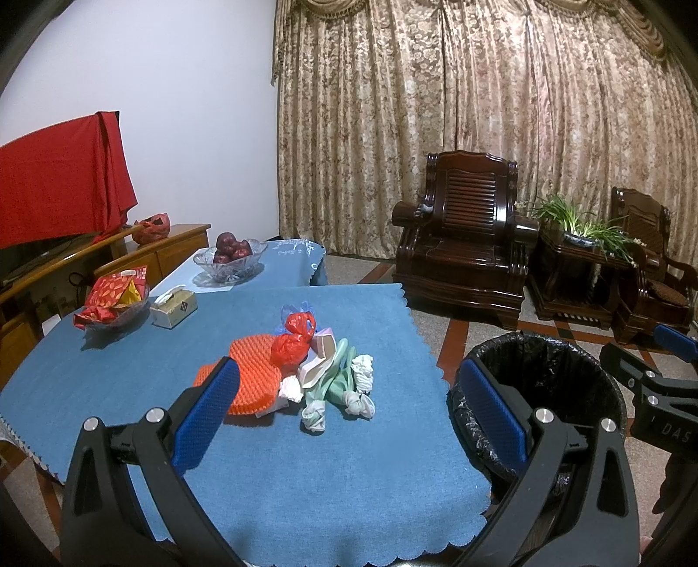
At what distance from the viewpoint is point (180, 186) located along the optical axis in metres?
1.586

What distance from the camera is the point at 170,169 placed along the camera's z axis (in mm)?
1457

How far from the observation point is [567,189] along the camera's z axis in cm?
145.8

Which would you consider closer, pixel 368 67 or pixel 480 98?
pixel 480 98

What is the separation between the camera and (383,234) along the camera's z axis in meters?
2.408

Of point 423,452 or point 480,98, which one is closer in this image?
point 423,452

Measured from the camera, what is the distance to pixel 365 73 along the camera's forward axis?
72.87 inches

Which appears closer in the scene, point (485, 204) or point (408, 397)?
point (408, 397)

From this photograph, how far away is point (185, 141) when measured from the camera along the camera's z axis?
4.936 feet

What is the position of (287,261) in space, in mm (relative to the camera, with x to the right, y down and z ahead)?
(-242, -95, 993)

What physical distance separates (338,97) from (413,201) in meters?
1.212

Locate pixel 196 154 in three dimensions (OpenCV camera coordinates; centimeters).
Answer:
(-119.2, -102.4, 164.0)

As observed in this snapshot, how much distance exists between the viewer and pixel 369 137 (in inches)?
82.85

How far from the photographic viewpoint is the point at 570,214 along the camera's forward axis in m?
1.266

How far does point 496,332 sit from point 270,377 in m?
1.347

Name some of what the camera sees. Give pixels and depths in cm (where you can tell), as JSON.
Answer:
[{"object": "blue tablecloth", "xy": [305, 480], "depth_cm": 26.2}, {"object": "wooden sideboard", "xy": [84, 253]}, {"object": "orange foam net", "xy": [252, 384]}, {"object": "tissue box", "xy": [174, 309], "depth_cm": 57.1}, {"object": "black bag", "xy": [550, 384], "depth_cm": 41.5}, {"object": "knotted red plastic bag", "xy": [292, 340], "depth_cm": 37.6}]

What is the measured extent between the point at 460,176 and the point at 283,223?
1844 millimetres

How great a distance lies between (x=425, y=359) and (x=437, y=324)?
1.042 m
